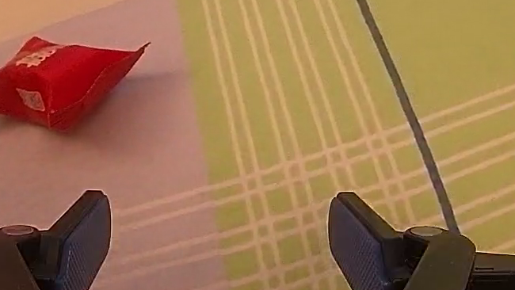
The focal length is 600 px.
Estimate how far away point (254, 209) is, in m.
0.190
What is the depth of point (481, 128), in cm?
18.9
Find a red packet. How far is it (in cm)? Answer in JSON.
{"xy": [51, 84], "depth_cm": 19.9}
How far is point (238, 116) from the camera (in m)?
0.212
